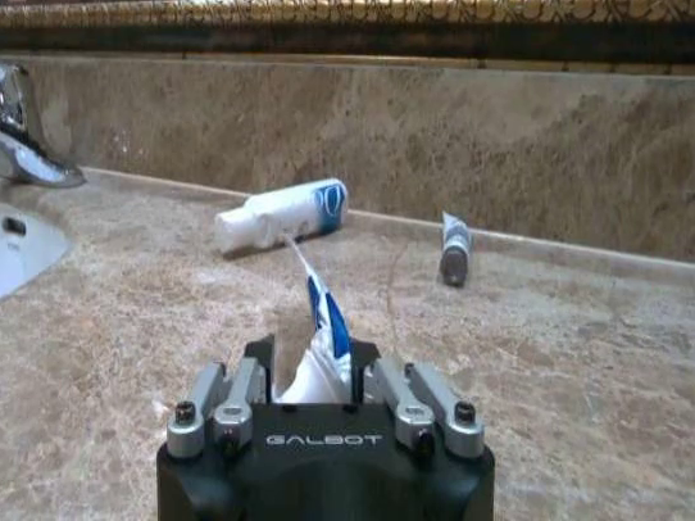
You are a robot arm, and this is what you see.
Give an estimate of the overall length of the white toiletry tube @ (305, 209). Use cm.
Roughly 13.4 cm at its longest.
